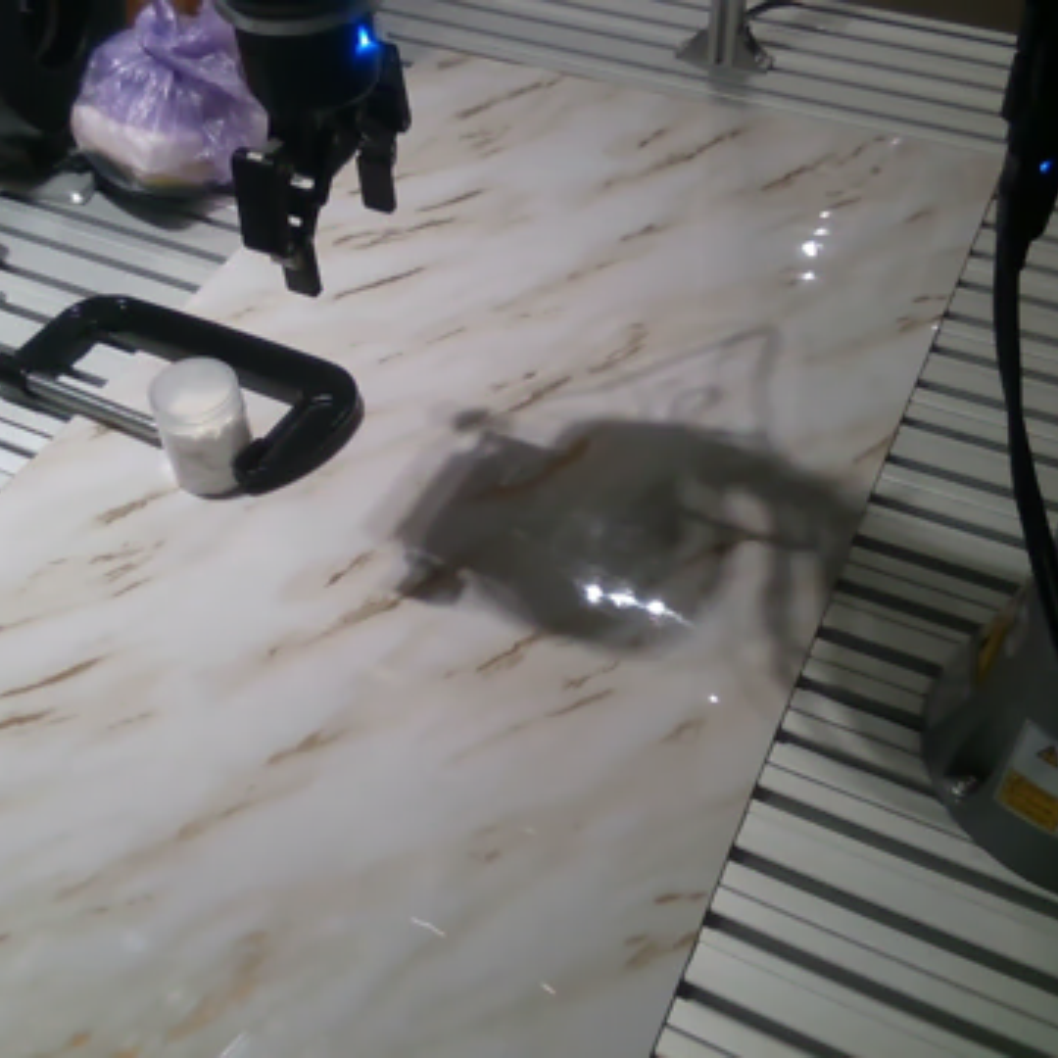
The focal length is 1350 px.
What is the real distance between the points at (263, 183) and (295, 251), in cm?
5.6
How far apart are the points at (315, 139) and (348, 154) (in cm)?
3.8
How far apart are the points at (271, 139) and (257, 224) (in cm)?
4.8
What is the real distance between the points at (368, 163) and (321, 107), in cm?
11.4
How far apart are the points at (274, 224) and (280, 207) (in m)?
0.010
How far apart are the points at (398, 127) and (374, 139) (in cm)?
4.0
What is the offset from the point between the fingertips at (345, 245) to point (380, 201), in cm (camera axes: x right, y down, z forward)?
2.0, -3.2, 2.0
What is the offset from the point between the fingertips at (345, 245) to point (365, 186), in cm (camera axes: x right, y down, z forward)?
1.1, -4.1, 1.7
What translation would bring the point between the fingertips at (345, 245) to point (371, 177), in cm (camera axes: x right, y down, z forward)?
1.5, -4.4, 0.9
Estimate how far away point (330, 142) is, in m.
0.751
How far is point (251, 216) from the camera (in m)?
0.749
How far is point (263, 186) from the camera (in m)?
0.727
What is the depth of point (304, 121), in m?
0.735
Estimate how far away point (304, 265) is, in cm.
78.7
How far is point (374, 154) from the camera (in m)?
0.830
